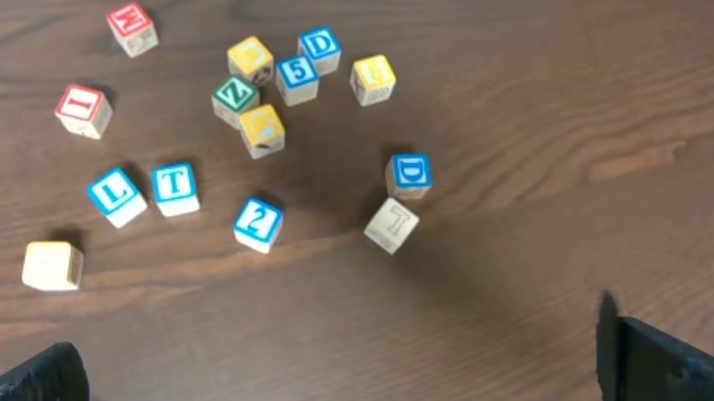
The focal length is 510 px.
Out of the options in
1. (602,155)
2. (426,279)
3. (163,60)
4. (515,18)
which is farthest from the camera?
(515,18)

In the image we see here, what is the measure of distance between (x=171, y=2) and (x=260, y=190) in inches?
8.51

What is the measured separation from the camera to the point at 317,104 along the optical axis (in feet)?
1.545

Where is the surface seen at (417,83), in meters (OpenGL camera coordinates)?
(0.058, 0.114, -0.498)

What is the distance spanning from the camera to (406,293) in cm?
42.3

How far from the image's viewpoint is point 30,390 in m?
0.074

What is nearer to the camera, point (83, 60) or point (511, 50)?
point (83, 60)

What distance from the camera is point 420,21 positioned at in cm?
52.5

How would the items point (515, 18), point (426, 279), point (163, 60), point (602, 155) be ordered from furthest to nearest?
point (515, 18) → point (602, 155) → point (163, 60) → point (426, 279)

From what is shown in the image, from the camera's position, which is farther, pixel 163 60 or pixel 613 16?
pixel 613 16

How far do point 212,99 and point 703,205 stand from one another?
47.3cm

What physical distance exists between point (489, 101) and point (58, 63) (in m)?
0.405

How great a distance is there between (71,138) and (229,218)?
0.154m

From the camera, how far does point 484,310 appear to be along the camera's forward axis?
0.429 meters

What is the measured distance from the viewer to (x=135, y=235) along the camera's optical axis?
15.83 inches

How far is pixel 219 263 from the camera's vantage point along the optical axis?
40.6 centimetres

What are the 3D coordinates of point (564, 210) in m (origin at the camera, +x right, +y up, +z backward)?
(0.190, -0.009, -0.475)

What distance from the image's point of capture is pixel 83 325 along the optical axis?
1.225 ft

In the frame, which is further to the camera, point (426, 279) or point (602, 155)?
point (602, 155)

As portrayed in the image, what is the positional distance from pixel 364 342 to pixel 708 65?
0.491 metres

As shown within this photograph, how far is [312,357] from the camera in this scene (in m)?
0.394

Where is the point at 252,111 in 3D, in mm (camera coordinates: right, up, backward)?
(-88, 74, -423)

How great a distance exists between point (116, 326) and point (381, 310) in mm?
205
